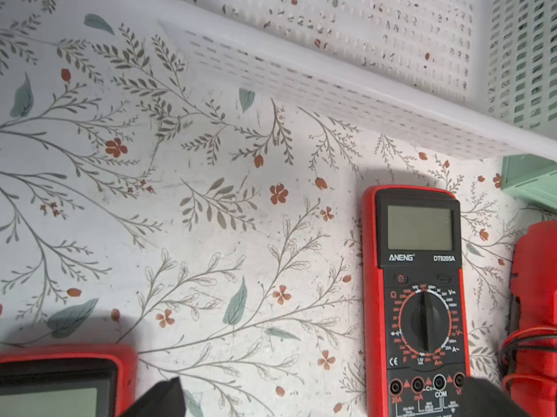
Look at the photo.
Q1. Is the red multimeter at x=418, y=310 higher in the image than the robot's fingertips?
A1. Yes.

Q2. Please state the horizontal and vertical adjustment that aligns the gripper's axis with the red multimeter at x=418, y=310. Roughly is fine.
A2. Right by 8 cm, down by 8 cm.

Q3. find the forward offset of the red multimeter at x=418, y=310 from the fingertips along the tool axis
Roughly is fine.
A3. About 12 cm.

